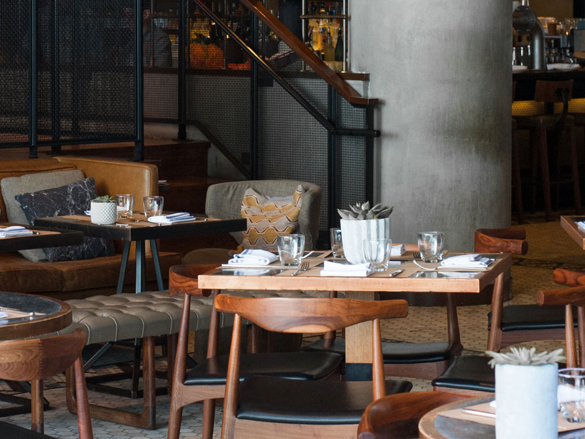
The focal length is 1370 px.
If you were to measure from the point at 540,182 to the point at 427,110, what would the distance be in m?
3.97

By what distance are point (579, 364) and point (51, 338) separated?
2.04 meters

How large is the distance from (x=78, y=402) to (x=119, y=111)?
514cm

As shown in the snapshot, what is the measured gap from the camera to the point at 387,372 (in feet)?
14.3

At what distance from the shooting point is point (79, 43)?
8.05 m

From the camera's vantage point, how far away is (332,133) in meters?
8.88

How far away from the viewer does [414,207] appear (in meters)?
8.61

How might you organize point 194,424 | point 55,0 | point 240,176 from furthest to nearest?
point 240,176 > point 55,0 > point 194,424

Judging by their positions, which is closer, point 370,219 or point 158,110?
point 370,219

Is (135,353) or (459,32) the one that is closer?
(135,353)

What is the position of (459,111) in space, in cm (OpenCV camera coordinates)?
(103, -66, 850)

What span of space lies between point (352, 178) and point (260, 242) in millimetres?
1746

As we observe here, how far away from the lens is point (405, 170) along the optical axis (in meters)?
8.62

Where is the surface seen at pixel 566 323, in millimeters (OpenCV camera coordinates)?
(835, 317, 4217)

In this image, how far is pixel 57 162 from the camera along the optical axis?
7743 millimetres

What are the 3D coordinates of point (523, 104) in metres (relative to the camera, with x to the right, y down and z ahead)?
(1.96, -0.98, 11.72)

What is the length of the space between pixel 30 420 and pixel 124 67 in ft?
10.9

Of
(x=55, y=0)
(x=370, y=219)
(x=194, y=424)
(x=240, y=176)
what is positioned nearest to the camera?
(x=370, y=219)

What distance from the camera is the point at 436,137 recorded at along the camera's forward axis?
27.9ft

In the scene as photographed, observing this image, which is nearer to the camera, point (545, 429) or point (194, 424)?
point (545, 429)

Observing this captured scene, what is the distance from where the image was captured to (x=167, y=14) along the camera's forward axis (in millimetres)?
9626

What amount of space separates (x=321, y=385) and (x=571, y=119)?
27.5 feet

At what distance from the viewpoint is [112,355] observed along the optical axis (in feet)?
22.2
